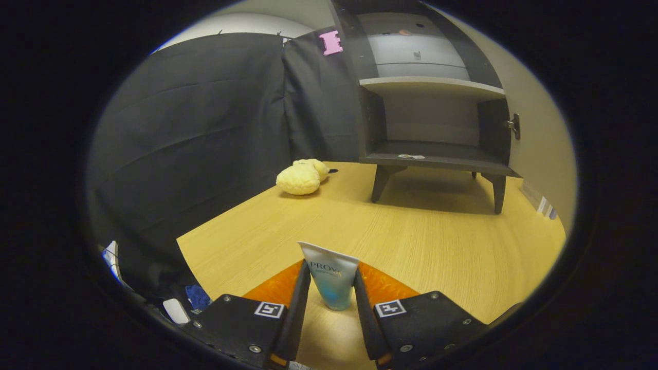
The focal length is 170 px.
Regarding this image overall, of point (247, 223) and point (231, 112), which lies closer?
point (247, 223)

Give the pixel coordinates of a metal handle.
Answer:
[514,126]

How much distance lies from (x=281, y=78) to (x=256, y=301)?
1.267 m

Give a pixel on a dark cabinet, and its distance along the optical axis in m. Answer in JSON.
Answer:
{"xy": [437, 128], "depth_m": 0.428}

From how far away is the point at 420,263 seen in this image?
21.4 cm

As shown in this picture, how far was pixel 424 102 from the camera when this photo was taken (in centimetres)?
40.1

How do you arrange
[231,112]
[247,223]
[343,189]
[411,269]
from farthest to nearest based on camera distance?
[231,112] → [343,189] → [247,223] → [411,269]

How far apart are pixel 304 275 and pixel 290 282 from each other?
1.5 cm

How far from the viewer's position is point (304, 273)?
0.118 metres

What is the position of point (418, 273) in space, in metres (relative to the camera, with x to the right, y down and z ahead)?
(0.124, 0.138, 0.197)

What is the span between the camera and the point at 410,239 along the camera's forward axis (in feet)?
0.888

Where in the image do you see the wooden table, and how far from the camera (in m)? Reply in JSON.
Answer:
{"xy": [437, 246], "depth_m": 0.238}

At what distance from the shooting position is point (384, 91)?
0.341m

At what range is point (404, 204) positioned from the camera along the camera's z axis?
1.281 ft

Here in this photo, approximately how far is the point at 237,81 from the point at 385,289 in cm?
113.5

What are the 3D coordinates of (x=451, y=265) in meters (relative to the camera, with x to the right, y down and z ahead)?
(0.184, 0.132, 0.191)

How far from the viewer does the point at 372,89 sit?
0.320 meters

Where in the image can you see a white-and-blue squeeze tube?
[331, 280]

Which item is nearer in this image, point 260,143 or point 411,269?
point 411,269

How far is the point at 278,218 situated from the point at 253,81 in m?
0.967

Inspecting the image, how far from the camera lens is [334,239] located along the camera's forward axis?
0.301 meters

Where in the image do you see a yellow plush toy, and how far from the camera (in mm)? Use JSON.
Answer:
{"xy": [302, 177], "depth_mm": 451}
